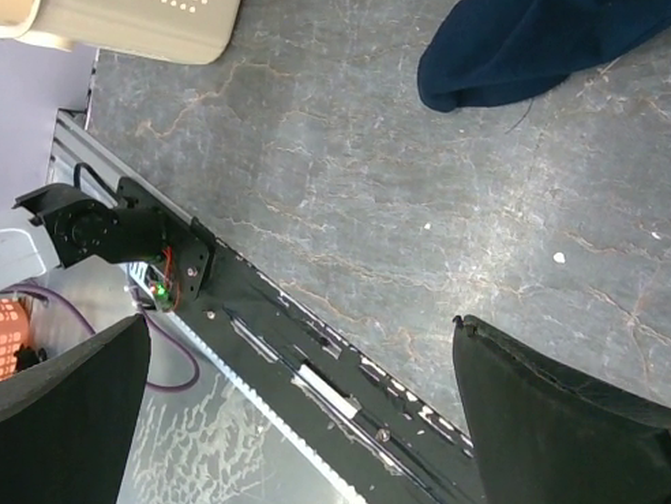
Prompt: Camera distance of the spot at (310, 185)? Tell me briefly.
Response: That's 0.483 m.

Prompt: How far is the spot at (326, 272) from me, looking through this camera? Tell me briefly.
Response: It's about 0.476 m away.

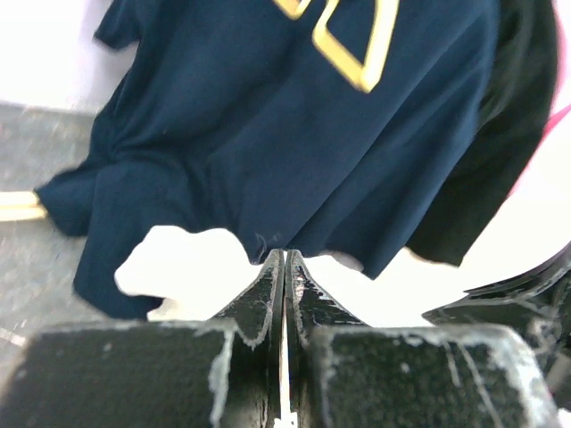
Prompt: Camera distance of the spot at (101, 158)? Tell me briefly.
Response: That's 0.501 m.

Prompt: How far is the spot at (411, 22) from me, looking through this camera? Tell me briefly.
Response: It's about 0.272 m away.

